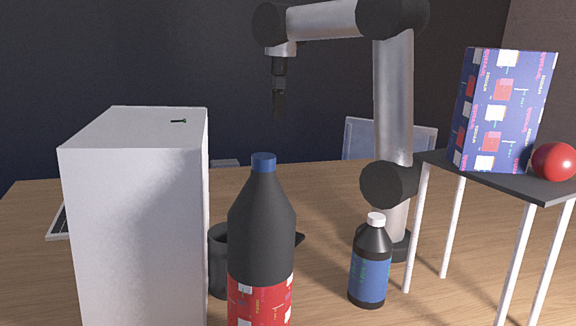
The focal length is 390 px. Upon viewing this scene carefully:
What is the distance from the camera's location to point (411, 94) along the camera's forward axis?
77.0 centimetres

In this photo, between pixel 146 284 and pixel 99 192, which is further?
pixel 146 284

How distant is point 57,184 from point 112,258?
2.395ft

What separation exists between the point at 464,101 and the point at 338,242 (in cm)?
44.4

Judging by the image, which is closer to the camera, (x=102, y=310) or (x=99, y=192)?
(x=99, y=192)

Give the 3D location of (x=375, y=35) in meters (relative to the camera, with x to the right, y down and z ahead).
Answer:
(0.165, -0.238, 0.734)

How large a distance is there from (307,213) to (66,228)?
0.563 m

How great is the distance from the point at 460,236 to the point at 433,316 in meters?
0.337

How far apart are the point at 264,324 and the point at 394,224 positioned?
0.418m

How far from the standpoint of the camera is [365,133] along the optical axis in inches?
73.69

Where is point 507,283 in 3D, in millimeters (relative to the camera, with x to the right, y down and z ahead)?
(308, 170, 553)

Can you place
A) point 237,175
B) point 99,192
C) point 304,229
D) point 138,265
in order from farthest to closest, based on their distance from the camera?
point 237,175 > point 304,229 > point 138,265 > point 99,192

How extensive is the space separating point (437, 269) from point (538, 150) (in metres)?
0.354

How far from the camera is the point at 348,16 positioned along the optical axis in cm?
78.4

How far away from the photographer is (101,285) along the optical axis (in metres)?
0.550

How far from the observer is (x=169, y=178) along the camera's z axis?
20.28 inches

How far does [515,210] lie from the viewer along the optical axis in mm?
1117

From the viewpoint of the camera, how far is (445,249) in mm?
766

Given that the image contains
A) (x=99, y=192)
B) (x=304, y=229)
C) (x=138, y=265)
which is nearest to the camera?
(x=99, y=192)

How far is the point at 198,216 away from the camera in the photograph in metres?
0.540

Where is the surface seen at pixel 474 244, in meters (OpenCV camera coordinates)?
(0.437, 0.192, 0.919)

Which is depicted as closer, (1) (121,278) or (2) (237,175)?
(1) (121,278)

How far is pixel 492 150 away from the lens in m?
0.575
